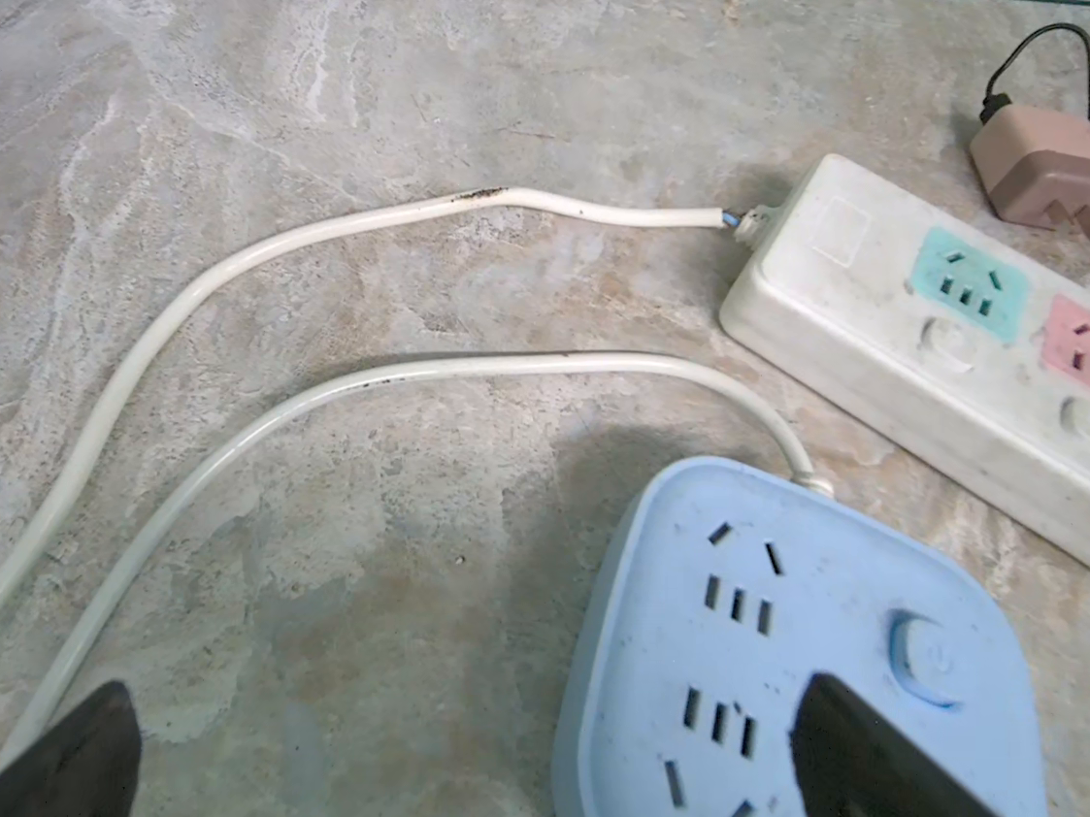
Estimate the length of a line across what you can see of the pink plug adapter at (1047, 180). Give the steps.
True span ≈ 4.7 cm
Edges: (1034, 225), (1067, 114)
Apparent span = √((1067 − 1034)² + (225 − 114)²) = 116 px
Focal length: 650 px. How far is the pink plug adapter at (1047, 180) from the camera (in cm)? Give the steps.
Distance = focal length × true span ÷ apparent span = 650 × 4.7 ÷ 116 = 26.3 cm
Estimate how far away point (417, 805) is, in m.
0.148
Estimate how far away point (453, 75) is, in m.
0.300
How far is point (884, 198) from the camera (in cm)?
23.4
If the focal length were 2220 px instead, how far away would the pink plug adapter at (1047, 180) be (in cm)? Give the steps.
Distance = focal length × true span ÷ apparent span = 2220 × 4.7 ÷ 116 = 89.9 cm
